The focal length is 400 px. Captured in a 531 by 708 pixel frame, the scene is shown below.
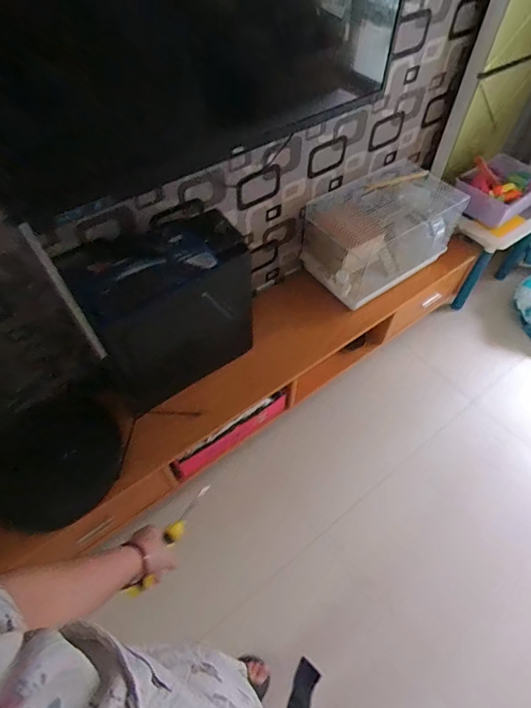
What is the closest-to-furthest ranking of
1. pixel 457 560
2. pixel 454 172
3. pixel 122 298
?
1. pixel 122 298
2. pixel 457 560
3. pixel 454 172

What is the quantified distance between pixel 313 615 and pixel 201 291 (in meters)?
1.084

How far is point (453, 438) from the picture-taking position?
1.584m

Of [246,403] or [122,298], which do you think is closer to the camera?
[122,298]

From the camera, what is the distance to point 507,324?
1.915m

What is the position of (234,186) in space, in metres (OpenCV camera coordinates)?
(-0.085, -0.466, 1.123)

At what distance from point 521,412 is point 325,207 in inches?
45.50

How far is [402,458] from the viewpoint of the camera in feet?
5.041

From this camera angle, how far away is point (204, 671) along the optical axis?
436 millimetres

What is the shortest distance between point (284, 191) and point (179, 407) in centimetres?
75.5

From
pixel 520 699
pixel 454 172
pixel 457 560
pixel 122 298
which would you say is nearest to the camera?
pixel 122 298

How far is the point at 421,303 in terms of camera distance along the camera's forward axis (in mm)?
1637

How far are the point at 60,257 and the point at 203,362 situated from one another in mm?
500

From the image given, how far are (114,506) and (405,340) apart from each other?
1.274 m

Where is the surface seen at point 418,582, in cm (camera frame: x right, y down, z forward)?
(52.1, 77.7, 137.5)

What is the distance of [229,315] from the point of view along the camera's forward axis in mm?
1192

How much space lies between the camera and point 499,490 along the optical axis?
59.06 inches

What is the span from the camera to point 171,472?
4.195 feet

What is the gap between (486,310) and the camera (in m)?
1.950

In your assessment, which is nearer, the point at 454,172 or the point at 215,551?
the point at 215,551

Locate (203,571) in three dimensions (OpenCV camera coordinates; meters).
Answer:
(-0.200, 0.696, 1.296)

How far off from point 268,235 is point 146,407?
0.704 meters

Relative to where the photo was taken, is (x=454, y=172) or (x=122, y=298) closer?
(x=122, y=298)
